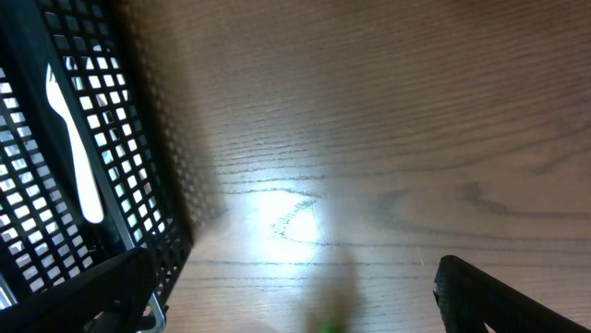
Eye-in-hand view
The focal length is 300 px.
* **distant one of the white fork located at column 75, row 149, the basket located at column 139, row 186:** the white fork
